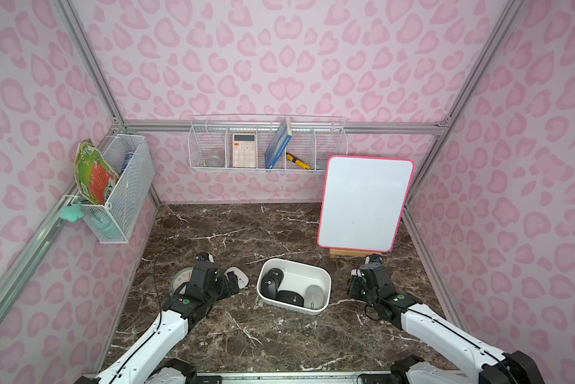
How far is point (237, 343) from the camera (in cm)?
83.5
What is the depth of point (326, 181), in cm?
90.1
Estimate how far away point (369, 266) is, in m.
0.70
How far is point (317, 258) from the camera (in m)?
1.04
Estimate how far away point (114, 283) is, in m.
0.95
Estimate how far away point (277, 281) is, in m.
0.92
